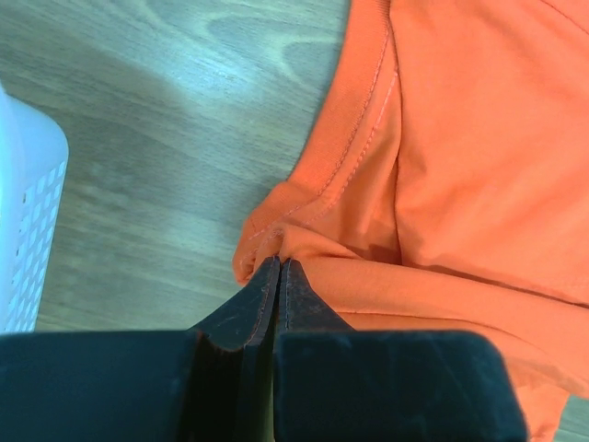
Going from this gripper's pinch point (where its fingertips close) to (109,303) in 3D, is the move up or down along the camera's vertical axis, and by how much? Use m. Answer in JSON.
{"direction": "down", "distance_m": 0.026}

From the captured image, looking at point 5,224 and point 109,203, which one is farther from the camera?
point 109,203

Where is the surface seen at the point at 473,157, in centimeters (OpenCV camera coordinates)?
(9.2, -3.6, 18.6)

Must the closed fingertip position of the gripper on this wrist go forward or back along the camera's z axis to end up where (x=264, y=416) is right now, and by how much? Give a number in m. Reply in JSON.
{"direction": "back", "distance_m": 0.075}

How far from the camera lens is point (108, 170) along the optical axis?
0.579 ft

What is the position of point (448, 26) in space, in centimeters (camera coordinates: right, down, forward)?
(7.2, -9.5, 17.0)

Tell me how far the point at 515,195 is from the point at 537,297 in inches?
2.51

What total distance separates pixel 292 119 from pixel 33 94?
0.393 feet

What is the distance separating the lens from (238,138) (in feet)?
0.582

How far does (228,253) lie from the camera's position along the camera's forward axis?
7.64 inches

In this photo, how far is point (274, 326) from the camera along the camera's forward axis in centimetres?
8.6

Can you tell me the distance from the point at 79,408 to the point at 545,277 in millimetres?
240

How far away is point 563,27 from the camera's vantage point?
17.2 cm

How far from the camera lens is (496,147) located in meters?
0.186

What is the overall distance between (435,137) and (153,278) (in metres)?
0.166

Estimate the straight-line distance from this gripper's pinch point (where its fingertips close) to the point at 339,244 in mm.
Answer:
51

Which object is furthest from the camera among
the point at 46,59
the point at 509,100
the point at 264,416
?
the point at 509,100

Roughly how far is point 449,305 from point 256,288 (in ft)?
0.411

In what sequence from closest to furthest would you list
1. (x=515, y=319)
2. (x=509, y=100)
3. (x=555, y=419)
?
(x=509, y=100), (x=515, y=319), (x=555, y=419)

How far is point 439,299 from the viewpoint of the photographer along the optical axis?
0.607 ft

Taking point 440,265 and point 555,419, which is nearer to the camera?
point 440,265

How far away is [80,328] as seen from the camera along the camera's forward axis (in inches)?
7.85

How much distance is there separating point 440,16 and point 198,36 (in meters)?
0.113

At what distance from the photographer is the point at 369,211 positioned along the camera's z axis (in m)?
0.186

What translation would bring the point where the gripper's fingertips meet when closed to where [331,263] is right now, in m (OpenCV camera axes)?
(0.022, 0.001, 0.015)

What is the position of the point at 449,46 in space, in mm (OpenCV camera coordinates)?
(74, -87, 172)
